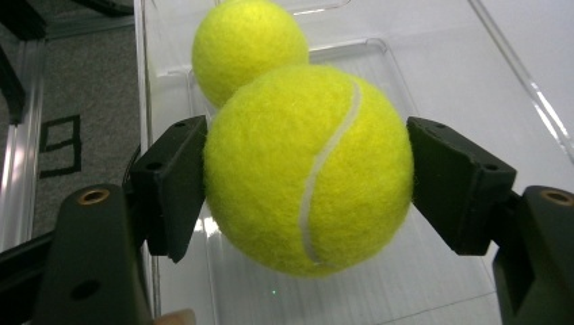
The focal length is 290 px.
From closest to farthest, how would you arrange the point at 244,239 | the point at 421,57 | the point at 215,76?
the point at 244,239, the point at 215,76, the point at 421,57

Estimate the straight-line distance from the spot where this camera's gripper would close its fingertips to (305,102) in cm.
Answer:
2.9

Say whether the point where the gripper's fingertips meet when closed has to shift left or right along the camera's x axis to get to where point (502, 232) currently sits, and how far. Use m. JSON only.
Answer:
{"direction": "right", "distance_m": 0.051}

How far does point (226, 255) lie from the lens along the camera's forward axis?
0.163 meters

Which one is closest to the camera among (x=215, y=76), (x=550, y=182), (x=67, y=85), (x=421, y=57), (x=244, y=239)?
(x=244, y=239)

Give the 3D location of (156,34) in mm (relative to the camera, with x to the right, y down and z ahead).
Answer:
(-100, -98, 224)

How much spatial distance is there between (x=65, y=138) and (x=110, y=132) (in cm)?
14.0

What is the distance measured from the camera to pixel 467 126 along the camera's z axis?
196 mm

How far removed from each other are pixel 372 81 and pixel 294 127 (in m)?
0.150

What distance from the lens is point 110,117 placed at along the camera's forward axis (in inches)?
37.87

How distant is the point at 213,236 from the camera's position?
0.166 m

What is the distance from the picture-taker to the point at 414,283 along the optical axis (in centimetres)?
15.9

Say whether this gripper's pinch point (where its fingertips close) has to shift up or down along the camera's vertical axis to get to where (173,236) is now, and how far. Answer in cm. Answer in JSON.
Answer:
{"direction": "down", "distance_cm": 2.5}

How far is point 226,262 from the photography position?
0.162 m

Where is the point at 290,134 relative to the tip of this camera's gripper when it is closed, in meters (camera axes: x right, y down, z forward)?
(-0.004, -0.003, -0.028)

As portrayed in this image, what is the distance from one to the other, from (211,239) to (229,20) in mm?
116

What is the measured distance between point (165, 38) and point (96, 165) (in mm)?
840

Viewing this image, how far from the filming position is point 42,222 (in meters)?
0.835

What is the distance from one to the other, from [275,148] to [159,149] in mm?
34

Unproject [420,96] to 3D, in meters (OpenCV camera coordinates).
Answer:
(0.093, -0.046, 0.204)

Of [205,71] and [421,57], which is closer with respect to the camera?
[205,71]

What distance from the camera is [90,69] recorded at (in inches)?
40.55

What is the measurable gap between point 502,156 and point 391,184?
0.499 ft

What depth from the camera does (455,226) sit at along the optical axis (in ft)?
0.273

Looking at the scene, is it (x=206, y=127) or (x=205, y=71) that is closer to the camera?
(x=206, y=127)

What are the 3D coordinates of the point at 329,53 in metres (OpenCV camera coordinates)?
(0.032, -0.081, 0.219)
